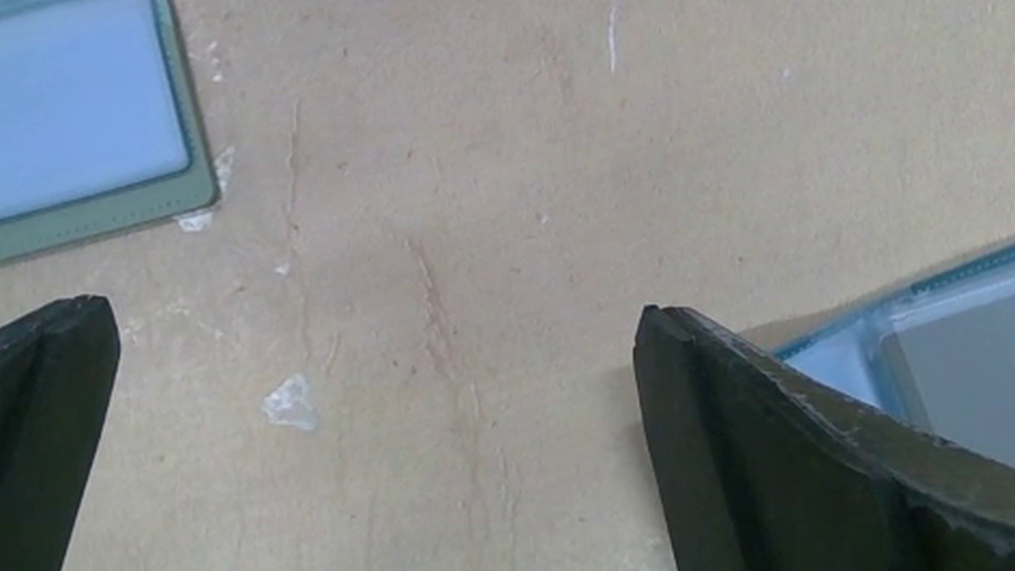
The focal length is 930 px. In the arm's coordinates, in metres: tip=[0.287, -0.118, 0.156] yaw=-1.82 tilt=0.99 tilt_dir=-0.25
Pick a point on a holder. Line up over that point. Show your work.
Holder: at (20, 110)
Spot straight below the gripper: (393, 314)
Error right in the image ≈ -0.117 m
Error up in the image ≈ 0.062 m
Image right, in the arm's axes = (cos(yaw), sin(yaw)) = (cos(-1.82), sin(-1.82)) = (-0.247, -0.969)
Image up, in the arm's axes = (-sin(yaw), cos(yaw)) = (0.969, -0.247)
Move = error right · image right + error up · image up = -0.117 · (-0.247, -0.969) + 0.062 · (0.969, -0.247) = (0.089, 0.098) m
New position = tip + move = (0.287, -0.118) + (0.089, 0.098) = (0.376, -0.020) m
Length of the move = √(0.089² + 0.098²) = 0.132 m
Lined up before moving (within 0.02 m)? 0.132 ≥ 0.02, so no
